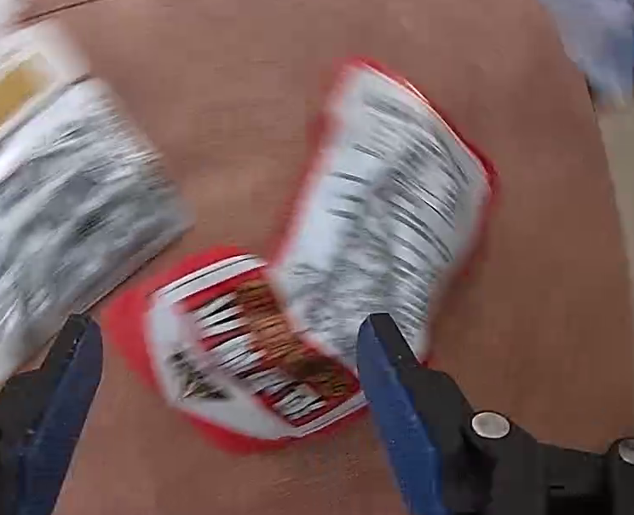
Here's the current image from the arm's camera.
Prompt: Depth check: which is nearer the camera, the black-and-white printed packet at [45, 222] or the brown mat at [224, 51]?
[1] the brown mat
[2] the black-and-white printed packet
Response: 2

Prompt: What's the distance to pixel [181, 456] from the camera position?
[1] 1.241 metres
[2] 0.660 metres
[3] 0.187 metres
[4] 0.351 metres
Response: 3

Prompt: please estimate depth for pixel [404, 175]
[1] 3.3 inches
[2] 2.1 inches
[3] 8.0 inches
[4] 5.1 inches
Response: 3

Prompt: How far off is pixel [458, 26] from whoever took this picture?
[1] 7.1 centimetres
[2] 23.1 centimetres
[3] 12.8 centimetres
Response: 2

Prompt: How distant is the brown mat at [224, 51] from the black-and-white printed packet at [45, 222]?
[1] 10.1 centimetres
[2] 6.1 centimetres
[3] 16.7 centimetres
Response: 1

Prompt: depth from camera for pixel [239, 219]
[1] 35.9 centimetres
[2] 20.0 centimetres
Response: 2

